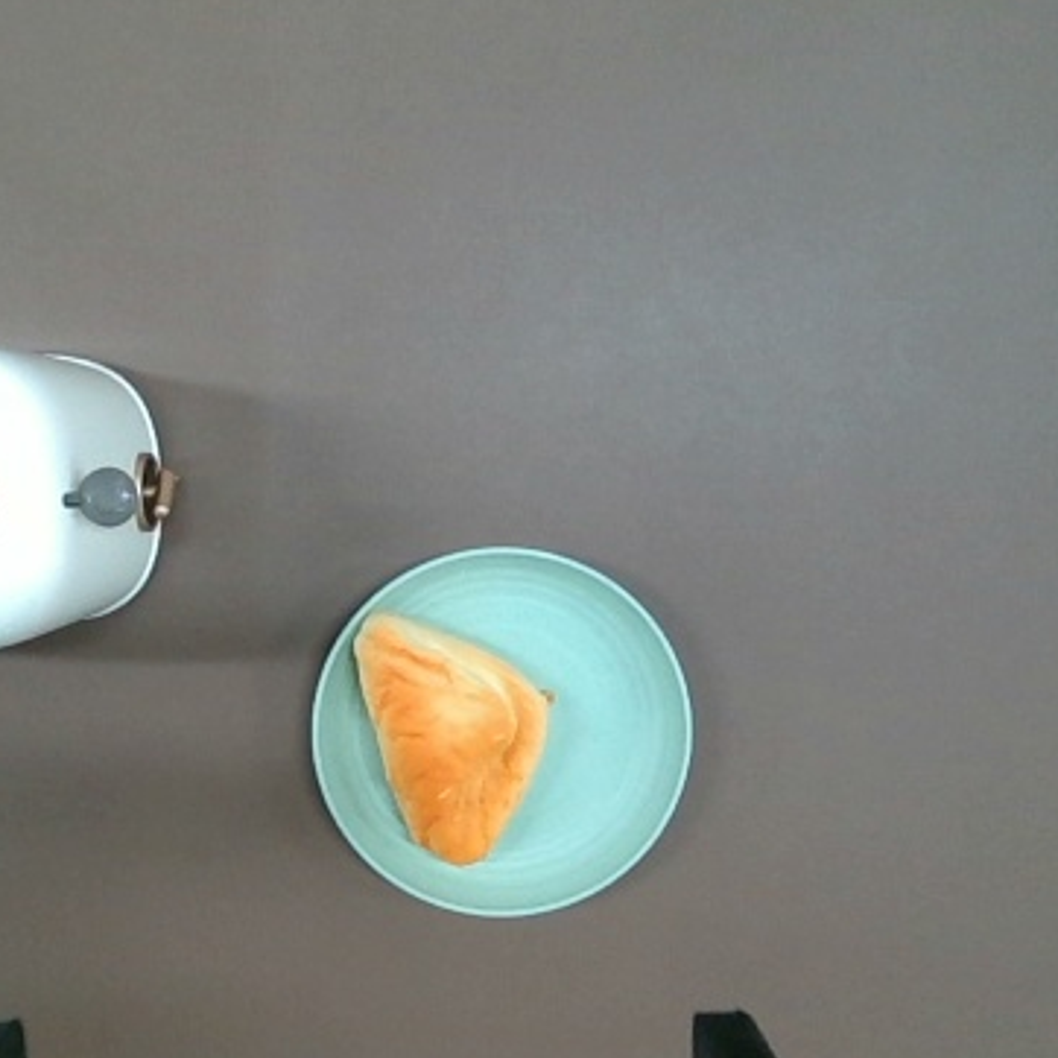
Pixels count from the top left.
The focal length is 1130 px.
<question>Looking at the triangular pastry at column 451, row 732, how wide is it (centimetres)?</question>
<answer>9.6cm.</answer>
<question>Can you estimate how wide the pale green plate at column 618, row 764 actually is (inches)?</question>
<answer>8.0in.</answer>
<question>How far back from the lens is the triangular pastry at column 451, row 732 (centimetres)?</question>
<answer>56.8cm.</answer>
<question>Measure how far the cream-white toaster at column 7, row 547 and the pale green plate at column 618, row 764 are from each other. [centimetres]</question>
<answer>33.3cm.</answer>
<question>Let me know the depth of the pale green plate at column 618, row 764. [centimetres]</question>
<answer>61.2cm.</answer>
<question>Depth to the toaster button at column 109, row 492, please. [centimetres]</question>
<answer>46.0cm.</answer>
